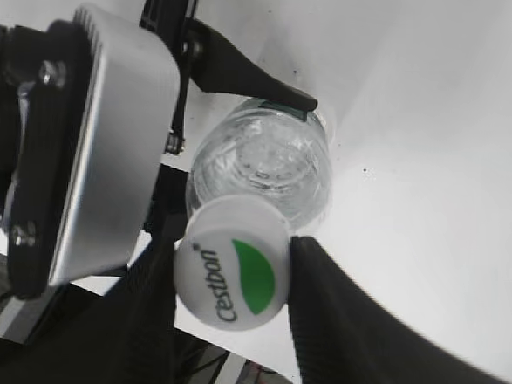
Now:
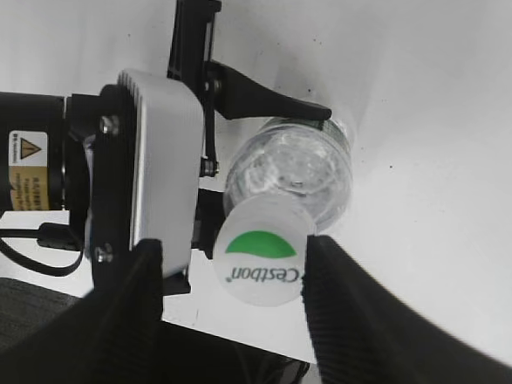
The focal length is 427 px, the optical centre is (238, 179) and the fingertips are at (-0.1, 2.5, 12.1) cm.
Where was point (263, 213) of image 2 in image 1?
[237, 220]
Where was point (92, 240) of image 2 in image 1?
[13, 213]
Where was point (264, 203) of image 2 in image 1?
[239, 209]
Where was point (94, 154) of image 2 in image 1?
[30, 106]
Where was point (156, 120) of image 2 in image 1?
[117, 77]
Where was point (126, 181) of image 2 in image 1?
[67, 148]
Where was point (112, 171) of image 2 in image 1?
[50, 134]
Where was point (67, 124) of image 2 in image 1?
[4, 61]
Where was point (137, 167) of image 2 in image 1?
[83, 134]
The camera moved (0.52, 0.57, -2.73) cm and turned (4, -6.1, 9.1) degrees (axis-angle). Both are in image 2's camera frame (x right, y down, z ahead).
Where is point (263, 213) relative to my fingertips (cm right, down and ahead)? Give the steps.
In image 1: (237, 220)
Lens distortion: small
Without the rotation = (237, 220) rotated by (-4, 6.1, -9.1) degrees = (292, 247)
Disparity in y = 247 - 213 = 34 px
Pixels from centre = 247 - 179 = 68 px
Depth = (focal length * move down - pixels from centre * move ahead) / disparity = (427 * 0.57 - 68 * (-2.73)) / 34 = (243.39 - (-185.64)) / 34 = 429.03 / 34 = 12.6 cm
Right of the camera = (x - centre x) * depth / focal length = (263 - 238) * 12.6 / 427 = 0.7 cm
Down from the camera = (y - centre y) * depth / focal length = (213 - 179) * 12.6 / 427 = 1.0 cm
From the fingertips = (right, down, depth) - fingertips = (0.7, 1.0, 12.6) - (-0.1, 2.5, 12.1) = (0.8, -1.5, 0.5) cm
Between the fingers? maybe
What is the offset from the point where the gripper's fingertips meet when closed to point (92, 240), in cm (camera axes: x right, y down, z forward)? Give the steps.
In image 1: (13, 213)
Lens distortion: small
Without the rotation = (13, 213) rotated by (-4, 6.1, -9.1) degrees = (76, 271)
Disparity in y = 271 - 240 = 31 px
Pixels from centre = 271 - 179 = 92 px
Depth = (focal length * move down - pixels from centre * move ahead) / disparity = (427 * 0.57 - 92 * (-2.73)) / 31 = (243.39 - (-251.16)) / 31 = 494.55 / 31 = 16.0 cm
Right of the camera = (x - centre x) * depth / focal length = (92 - 238) * 16.0 / 427 = -5.5 cm
Down from the camera = (y - centre y) * depth / focal length = (240 - 179) * 16.0 / 427 = 2.3 cm
From the fingertips = (right, down, depth) - fingertips = (-5.5, 2.3, 16.0) - (-0.1, 2.5, 12.1) = (-5.4, -0.2, 3.9) cm
Between the fingers? no
